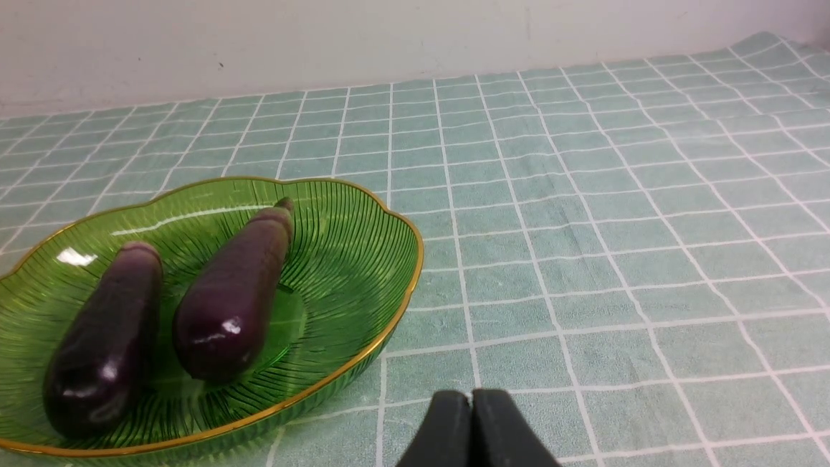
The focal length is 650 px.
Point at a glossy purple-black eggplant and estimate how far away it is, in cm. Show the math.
Position in the image: (99, 361)
Opposite edges: (73, 321), (147, 364)
Size in the image = √((147 − 73)² + (364 − 321)²) = 86 px
True size ≈ 4.5 cm
Distance = focal length × true size / size in the image = 650 × 4.5 / 86 = 34.0 cm
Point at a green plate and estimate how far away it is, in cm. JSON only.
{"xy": [354, 262], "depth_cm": 42.1}
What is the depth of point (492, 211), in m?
0.482
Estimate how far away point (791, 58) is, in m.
0.696
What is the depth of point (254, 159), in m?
0.598
